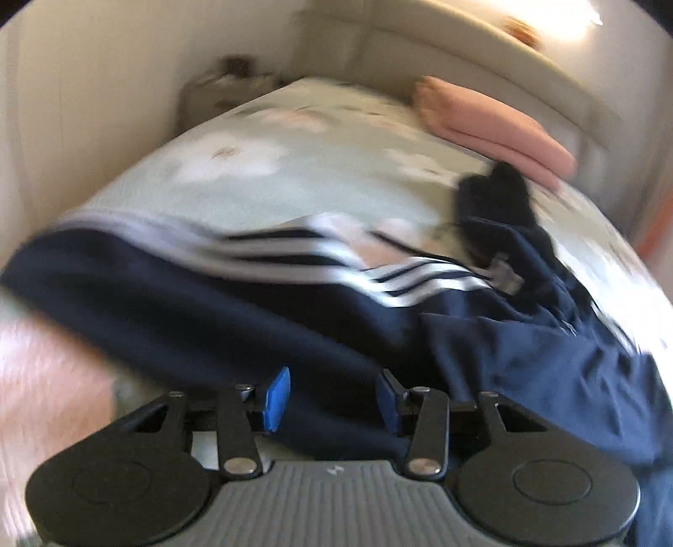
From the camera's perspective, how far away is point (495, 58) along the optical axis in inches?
41.34

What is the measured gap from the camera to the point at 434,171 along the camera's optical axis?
1.917ft

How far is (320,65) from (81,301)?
58.81 inches

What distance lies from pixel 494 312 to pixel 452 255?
0.341 feet

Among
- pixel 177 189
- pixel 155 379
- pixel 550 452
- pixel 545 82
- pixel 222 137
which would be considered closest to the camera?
pixel 550 452

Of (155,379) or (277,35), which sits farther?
(277,35)

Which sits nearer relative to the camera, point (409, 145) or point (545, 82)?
point (409, 145)

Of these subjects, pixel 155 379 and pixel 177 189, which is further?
pixel 177 189

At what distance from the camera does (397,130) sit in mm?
783

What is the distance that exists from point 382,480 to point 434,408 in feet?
0.11

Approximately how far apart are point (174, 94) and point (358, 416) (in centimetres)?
165.1

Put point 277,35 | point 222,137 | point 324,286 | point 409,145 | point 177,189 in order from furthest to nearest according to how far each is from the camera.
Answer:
point 277,35 > point 409,145 > point 222,137 > point 177,189 > point 324,286

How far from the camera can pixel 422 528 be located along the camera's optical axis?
0.04m

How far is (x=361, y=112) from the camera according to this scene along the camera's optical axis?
2.700ft

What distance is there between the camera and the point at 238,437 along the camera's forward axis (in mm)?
69

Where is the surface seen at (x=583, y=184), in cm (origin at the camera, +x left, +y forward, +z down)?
(-149.5, 135.2, -67.8)

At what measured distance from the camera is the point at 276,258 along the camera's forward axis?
0.23 metres

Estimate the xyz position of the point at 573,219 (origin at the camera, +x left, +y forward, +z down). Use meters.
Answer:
(-0.804, 0.807, -0.265)

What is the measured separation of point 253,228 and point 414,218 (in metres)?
0.22

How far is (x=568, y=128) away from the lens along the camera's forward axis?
3.878 feet

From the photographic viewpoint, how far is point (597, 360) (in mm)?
256

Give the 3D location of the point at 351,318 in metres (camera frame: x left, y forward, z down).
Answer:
(-0.011, 0.209, 0.014)
